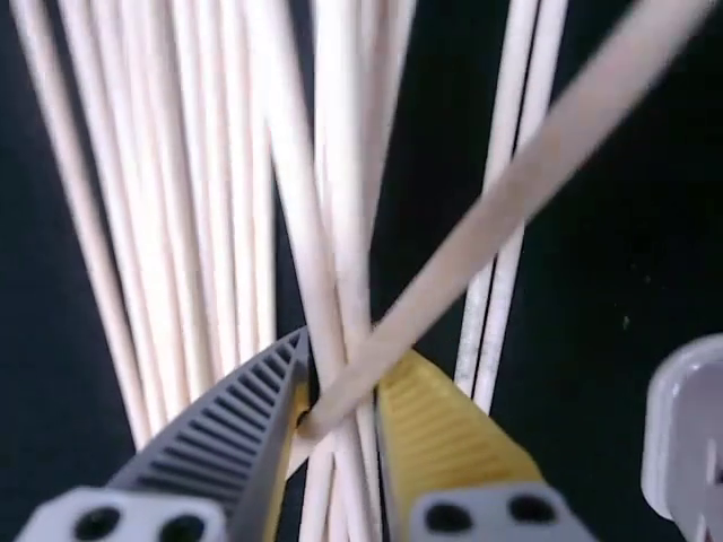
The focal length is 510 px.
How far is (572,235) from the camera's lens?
0.462 feet

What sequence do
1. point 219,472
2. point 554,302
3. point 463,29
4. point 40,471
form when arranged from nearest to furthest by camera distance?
point 219,472 → point 463,29 → point 554,302 → point 40,471

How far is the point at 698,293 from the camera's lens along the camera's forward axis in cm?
14.6

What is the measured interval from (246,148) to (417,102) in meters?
0.04

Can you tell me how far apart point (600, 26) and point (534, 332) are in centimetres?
8.3

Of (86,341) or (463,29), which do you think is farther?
(86,341)

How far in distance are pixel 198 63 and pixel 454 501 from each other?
0.10 metres

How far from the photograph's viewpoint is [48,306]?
154mm

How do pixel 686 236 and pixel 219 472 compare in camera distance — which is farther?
pixel 686 236

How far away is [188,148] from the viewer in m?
0.13

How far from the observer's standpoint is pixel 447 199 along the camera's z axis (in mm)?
138

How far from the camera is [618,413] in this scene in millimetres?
164

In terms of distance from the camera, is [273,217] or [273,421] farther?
[273,217]

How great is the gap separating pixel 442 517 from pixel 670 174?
0.11 metres

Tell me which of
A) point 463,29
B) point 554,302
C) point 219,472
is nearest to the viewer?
point 219,472

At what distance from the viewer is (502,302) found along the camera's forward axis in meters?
0.15

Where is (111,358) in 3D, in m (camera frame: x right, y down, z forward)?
(-0.074, 0.030, 0.160)

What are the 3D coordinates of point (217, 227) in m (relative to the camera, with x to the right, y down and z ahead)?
(-0.034, -0.010, 0.135)

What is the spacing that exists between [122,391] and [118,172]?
72 millimetres

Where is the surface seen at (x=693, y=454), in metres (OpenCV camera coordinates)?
(0.101, 0.056, 0.150)

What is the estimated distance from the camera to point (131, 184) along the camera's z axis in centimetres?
13.5

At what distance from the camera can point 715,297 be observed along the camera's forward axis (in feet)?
0.48

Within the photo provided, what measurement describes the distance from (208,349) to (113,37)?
8.5cm
